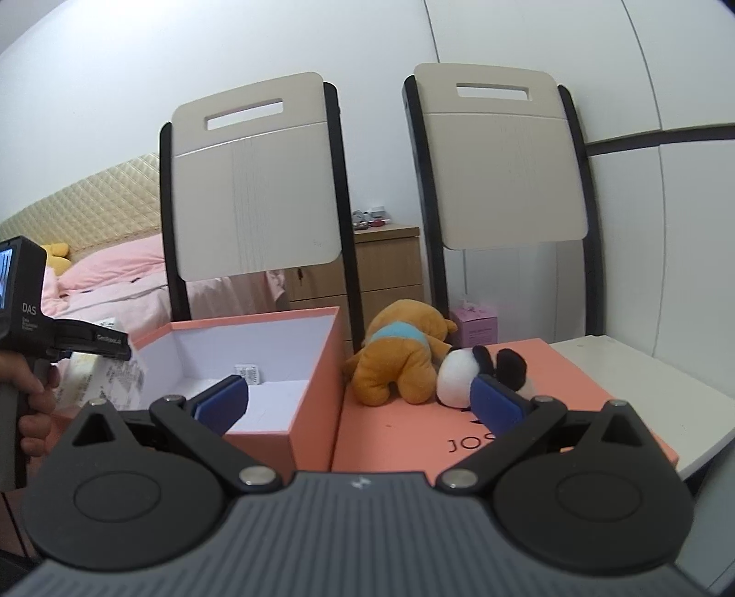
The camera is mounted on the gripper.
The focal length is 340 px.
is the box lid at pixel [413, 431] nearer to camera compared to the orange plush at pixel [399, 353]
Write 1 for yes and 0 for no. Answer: 1
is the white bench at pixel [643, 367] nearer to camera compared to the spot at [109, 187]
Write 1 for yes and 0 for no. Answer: 1
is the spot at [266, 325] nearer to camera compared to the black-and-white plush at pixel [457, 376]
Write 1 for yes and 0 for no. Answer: 0
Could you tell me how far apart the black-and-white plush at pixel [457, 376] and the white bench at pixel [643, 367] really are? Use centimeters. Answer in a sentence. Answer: The distance of the black-and-white plush at pixel [457, 376] from the white bench at pixel [643, 367] is about 33.2 centimeters.
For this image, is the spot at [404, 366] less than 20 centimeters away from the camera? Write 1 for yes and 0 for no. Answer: 0
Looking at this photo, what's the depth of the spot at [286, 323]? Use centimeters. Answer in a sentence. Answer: Relative to the camera, the spot at [286, 323] sits at a depth of 51.2 centimeters.
